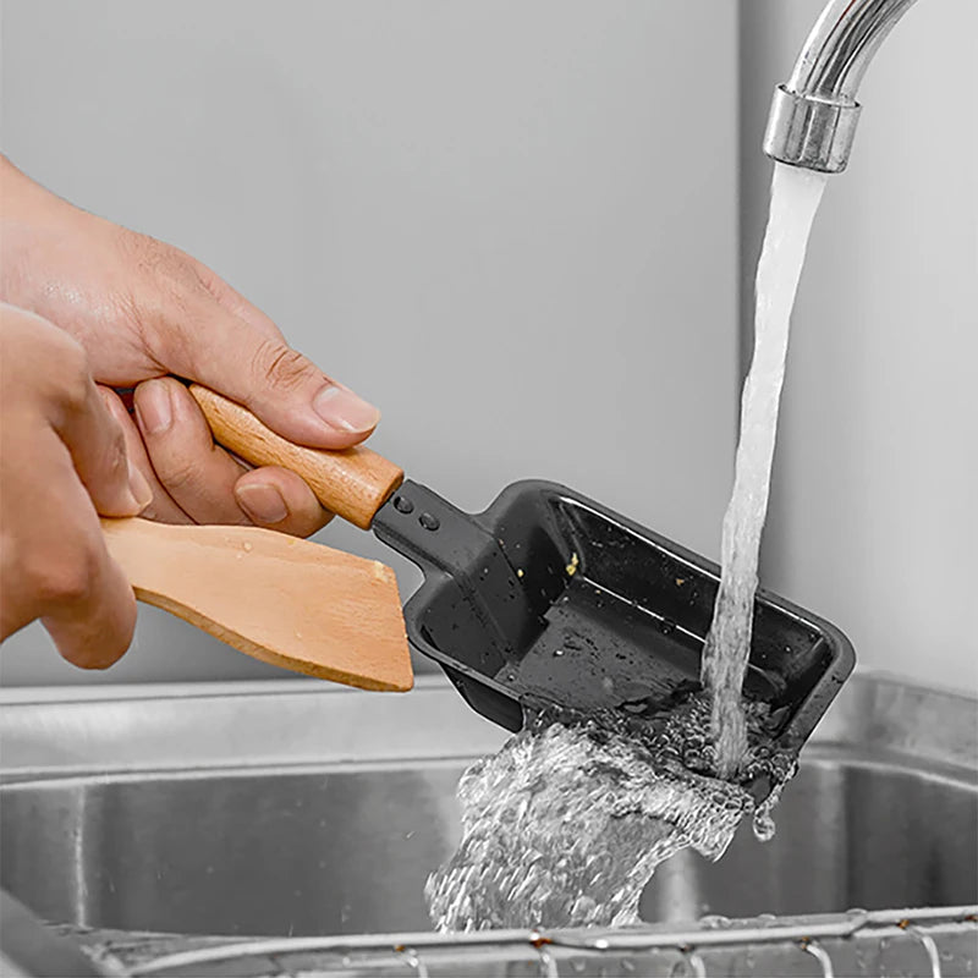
Q: Camera-to-wooden spatula at [273, 598] range? No need to be exact. Tell me briefly.
A: 0.63 meters, roughly.
